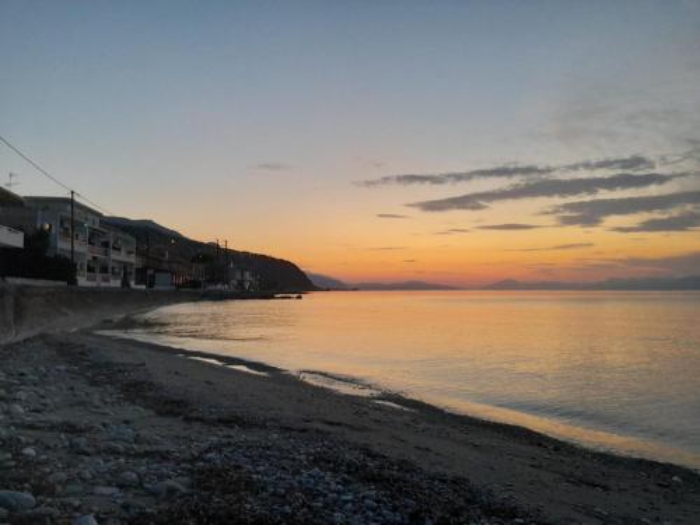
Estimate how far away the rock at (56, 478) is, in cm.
712.5
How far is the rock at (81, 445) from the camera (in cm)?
877.7
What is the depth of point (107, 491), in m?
6.89
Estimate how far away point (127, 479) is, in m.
7.39
